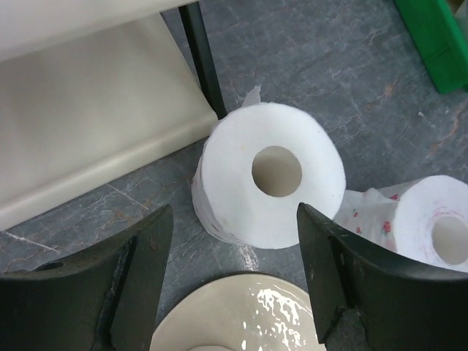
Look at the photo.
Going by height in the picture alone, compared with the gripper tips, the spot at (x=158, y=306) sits lower.
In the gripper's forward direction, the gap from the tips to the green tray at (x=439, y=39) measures 299 mm.
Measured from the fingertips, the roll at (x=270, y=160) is 83 mm away.
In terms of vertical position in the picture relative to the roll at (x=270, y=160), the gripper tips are further down.
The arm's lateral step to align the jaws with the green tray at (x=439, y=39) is 270 mm right.
